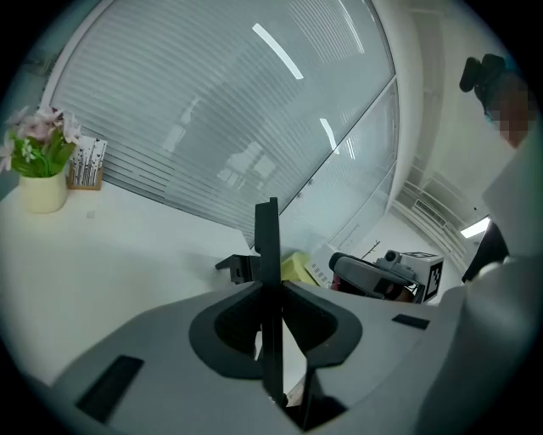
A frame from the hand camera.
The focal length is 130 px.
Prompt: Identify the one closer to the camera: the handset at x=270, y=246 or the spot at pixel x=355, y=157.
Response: handset at x=270, y=246

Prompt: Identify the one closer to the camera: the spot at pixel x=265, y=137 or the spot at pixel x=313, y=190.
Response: spot at pixel x=265, y=137

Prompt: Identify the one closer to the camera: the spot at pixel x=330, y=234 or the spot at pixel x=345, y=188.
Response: spot at pixel x=345, y=188

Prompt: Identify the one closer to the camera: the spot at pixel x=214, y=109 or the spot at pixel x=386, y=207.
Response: spot at pixel x=214, y=109

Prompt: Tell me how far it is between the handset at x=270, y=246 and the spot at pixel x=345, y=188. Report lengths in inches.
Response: 40.5

